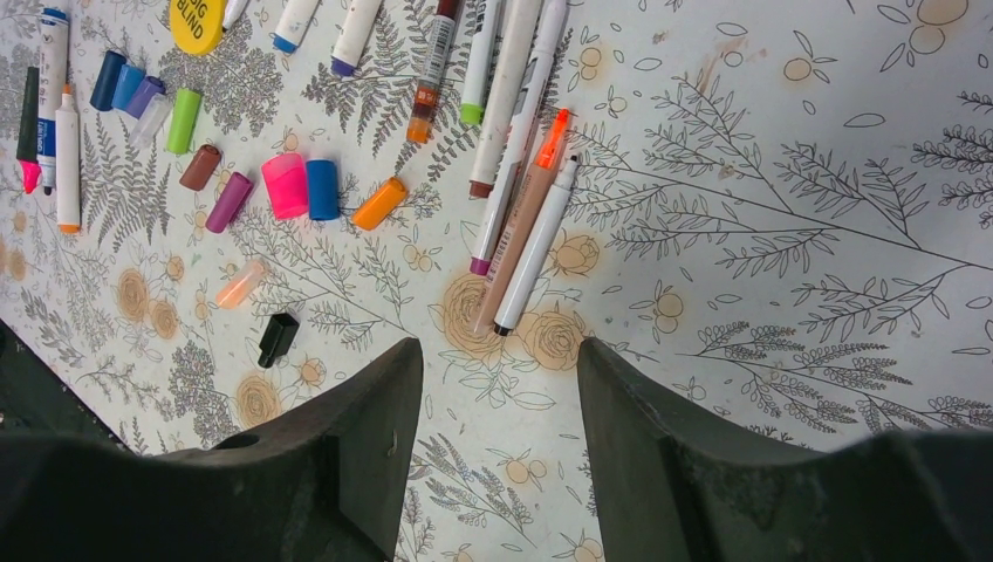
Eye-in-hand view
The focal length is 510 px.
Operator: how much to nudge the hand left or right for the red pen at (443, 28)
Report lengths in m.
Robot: 0.026 to the left
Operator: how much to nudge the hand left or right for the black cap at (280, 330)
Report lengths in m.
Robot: 0.126 to the left
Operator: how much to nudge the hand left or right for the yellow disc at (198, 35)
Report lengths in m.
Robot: 0.189 to the left
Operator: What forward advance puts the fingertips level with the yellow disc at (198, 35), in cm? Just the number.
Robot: 24.0
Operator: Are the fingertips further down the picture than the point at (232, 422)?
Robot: no
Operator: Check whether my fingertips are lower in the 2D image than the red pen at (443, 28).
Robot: yes
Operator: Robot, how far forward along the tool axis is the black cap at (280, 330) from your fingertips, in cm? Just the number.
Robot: 8.5
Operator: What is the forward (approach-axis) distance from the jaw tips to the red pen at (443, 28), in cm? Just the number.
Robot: 16.1
